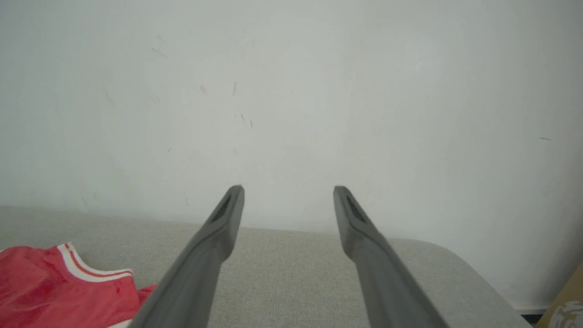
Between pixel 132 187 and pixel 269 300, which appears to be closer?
pixel 269 300

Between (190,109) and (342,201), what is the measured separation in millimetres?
445

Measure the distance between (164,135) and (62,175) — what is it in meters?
0.29

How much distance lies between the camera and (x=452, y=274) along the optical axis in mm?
366

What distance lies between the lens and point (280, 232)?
442 mm

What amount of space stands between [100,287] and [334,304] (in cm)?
27.0

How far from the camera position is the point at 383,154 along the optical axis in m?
0.48

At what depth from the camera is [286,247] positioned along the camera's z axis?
1.280 ft

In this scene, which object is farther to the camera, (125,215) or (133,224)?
(125,215)

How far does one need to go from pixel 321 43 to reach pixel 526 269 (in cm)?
79.7

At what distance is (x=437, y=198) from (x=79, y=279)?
641 millimetres

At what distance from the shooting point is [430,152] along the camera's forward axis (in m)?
0.47

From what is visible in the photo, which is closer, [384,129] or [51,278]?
[51,278]

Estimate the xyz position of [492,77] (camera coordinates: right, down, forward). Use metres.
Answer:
(0.392, -0.169, 0.419)

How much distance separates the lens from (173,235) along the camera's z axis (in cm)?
39.7

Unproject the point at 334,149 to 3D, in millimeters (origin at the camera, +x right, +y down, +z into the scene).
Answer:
(96, -32, 478)

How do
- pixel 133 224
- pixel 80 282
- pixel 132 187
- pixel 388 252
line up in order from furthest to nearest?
pixel 132 187 → pixel 133 224 → pixel 80 282 → pixel 388 252

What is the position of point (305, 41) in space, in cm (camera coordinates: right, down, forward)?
(3.0, -22.5, 40.9)

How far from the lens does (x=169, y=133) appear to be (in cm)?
47.4

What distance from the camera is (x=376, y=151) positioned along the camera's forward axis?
0.48 m

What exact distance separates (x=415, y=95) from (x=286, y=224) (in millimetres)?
394

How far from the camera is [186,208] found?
53.7cm

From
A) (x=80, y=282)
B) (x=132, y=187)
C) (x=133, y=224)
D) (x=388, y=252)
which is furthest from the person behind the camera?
(x=132, y=187)
